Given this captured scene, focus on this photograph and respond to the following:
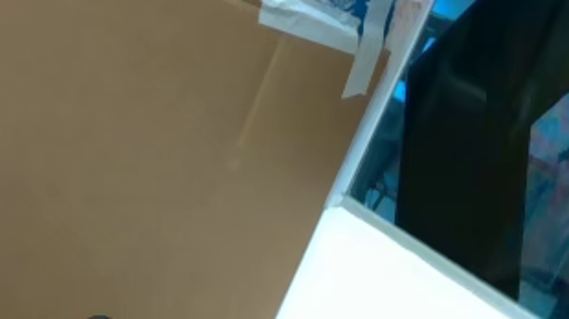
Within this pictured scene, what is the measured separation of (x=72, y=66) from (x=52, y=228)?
0.510 feet

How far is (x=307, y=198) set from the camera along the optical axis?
840mm

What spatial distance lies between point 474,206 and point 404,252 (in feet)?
0.38

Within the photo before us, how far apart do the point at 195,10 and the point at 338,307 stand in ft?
1.62

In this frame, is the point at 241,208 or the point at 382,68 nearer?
the point at 241,208

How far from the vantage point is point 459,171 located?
31.20 inches

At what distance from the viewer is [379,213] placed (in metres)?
0.87

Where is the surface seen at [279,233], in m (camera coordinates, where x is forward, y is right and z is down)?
(0.830, -0.004, 0.101)

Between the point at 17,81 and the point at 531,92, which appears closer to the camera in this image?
the point at 17,81

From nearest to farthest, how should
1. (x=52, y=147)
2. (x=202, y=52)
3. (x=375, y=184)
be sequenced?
(x=52, y=147), (x=202, y=52), (x=375, y=184)

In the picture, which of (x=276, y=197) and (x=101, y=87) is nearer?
(x=101, y=87)

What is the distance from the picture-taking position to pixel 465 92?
31.31 inches

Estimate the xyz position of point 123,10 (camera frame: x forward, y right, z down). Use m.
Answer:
(0.520, -0.134, -0.127)

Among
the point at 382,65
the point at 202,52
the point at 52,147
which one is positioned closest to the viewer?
the point at 52,147

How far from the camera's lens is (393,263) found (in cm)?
82.6

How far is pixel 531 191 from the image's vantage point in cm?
72.8

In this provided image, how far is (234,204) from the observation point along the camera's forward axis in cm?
73.4

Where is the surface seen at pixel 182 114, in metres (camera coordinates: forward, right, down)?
(0.615, -0.100, -0.046)

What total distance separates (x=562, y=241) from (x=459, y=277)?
0.14 metres

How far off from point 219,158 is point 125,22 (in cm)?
20.2

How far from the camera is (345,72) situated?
0.77m

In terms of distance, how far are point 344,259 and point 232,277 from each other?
0.17 m

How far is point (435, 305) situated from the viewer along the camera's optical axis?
0.78 metres
